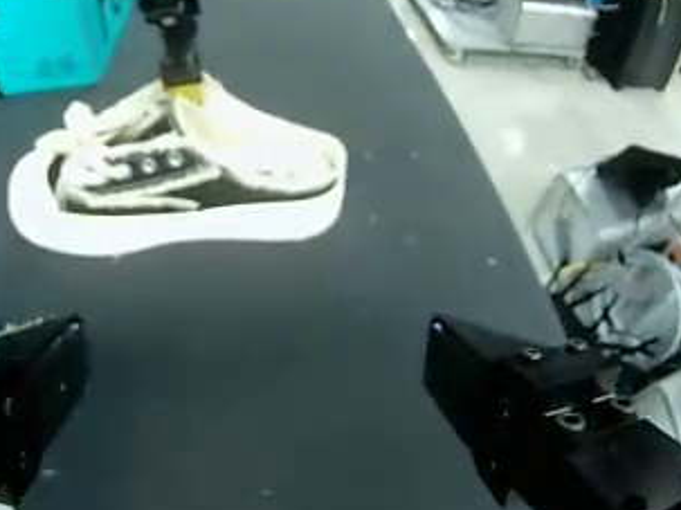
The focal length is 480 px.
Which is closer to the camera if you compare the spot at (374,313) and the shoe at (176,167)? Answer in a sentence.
In the depth comparison of the spot at (374,313) and the shoe at (176,167), the closer one is the shoe at (176,167).
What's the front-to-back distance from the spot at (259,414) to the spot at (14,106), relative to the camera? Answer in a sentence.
From the camera, the spot at (14,106) is more distant than the spot at (259,414) by 14.0 centimetres.
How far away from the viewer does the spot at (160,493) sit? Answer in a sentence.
The spot at (160,493) sits 23.7 centimetres from the camera.
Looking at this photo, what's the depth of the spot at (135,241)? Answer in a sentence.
Seen from the camera, the spot at (135,241) lies at a depth of 32.8 centimetres.
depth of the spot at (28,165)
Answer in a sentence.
From the viewpoint of this photo, the spot at (28,165) is 30.1 centimetres away.
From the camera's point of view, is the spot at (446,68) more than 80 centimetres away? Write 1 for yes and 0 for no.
1
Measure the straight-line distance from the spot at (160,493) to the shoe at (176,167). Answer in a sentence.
Taking depth into account, the spot at (160,493) and the shoe at (176,167) are 19.9 centimetres apart.
